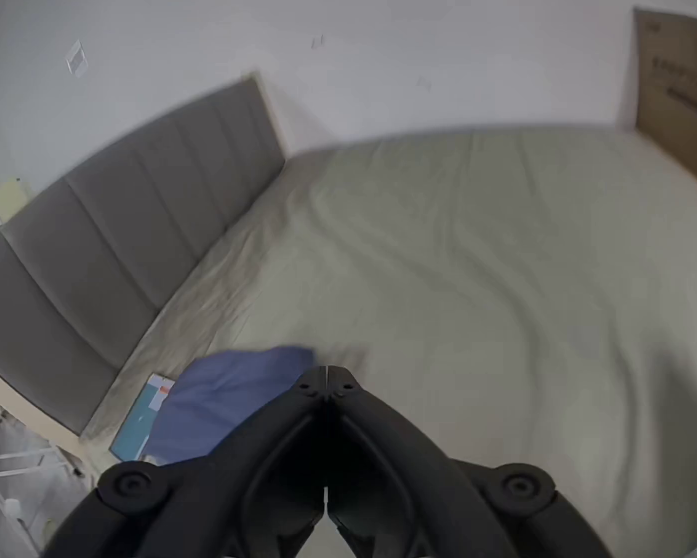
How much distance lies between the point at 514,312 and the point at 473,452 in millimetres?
190

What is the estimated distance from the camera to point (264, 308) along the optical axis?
468 mm

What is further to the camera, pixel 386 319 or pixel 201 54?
pixel 201 54

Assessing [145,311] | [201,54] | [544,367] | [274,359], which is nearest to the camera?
[544,367]

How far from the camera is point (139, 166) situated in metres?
0.450

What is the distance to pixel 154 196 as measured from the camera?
499mm

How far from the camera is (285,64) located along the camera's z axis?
2.716 ft

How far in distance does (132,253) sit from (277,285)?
311 millimetres

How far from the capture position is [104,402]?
0.371 meters

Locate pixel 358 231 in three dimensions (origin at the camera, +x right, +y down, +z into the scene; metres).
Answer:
(0.021, -0.094, 0.558)

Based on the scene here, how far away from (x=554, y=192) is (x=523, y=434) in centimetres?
49.3

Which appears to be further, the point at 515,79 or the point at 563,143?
the point at 515,79

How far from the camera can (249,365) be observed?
0.376 metres

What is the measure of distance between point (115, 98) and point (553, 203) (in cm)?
191.6

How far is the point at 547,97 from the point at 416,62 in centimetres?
50.6

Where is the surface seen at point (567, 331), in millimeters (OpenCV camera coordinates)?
(283, 76, 296)

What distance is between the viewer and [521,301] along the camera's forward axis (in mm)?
350

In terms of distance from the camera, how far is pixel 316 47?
77.2 cm

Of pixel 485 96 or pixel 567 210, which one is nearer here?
pixel 567 210

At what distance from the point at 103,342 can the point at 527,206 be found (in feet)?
2.804

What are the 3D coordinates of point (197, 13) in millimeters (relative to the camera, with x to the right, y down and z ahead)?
(-586, -1033, 665)

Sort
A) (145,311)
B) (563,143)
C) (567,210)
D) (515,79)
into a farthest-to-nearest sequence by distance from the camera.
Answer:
(515,79)
(563,143)
(145,311)
(567,210)

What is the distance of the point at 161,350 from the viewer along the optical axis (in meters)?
0.447
